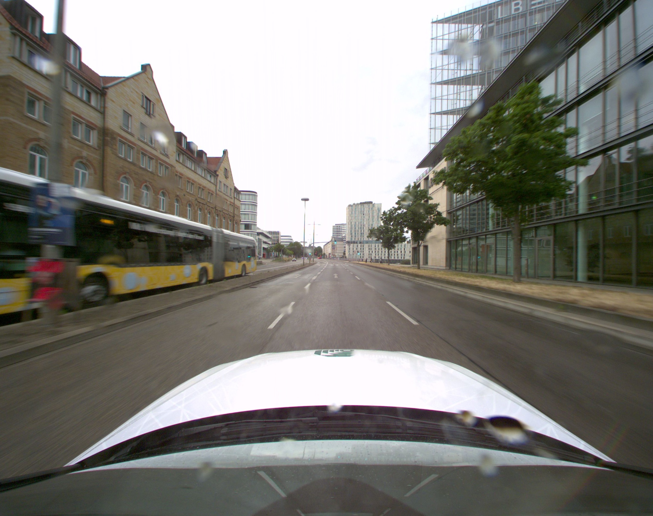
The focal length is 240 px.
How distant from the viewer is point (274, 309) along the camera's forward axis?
7.43 meters

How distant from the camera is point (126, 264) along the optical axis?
318 inches

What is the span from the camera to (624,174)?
44.8ft

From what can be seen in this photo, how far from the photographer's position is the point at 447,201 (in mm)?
32162

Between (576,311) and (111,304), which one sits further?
(111,304)

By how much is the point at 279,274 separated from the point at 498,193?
16424 mm

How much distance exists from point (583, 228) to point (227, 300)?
21.0 meters

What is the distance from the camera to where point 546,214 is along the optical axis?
2006cm

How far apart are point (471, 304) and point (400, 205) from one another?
2183 cm

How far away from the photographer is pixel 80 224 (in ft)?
16.4

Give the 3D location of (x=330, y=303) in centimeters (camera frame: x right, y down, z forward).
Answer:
(-1, 157, 829)

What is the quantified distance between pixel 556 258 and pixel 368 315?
17.8 metres

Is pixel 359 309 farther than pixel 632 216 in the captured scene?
No

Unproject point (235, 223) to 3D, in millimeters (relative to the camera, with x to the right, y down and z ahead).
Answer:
(-20481, -7054, 52449)

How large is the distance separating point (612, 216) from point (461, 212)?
15645 millimetres

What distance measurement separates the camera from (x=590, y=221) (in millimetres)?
14675

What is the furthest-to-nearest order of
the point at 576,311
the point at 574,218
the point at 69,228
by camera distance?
the point at 574,218 > the point at 576,311 > the point at 69,228

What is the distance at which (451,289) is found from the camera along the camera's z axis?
10.9 m

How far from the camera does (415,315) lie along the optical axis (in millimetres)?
6479

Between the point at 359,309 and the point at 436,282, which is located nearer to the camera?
the point at 359,309

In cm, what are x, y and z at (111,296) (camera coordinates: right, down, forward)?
(-679, 122, 758)

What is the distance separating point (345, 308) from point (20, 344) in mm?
6378

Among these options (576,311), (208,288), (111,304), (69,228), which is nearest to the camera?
(69,228)
